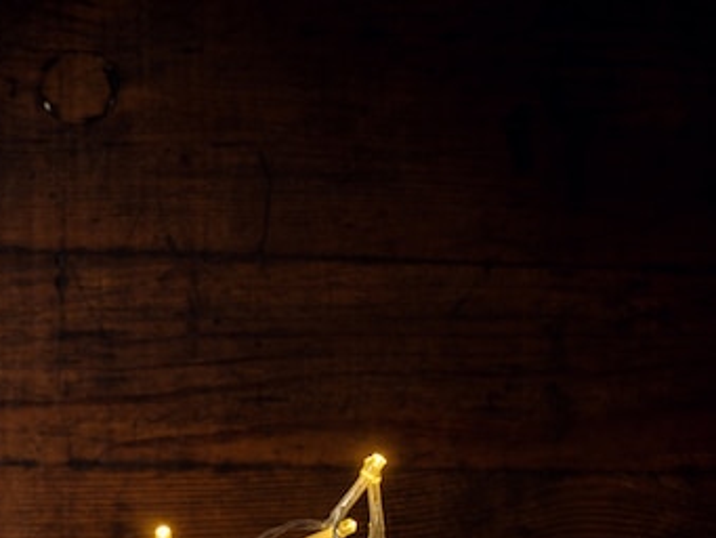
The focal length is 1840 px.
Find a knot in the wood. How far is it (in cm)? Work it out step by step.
Pixel: (78, 87)
Edge pixels: (38, 95), (118, 80)
Span in the image = √((118 − 38)² + (95 − 80)²) = 81 px
Physical span ≈ 2.8 cm
Distance = focal length × physical span ÷ span in the image = 1840 × 2.8 ÷ 81 = 63.6 cm
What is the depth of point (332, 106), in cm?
63.2
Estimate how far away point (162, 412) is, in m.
0.626
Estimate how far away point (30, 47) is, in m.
0.625
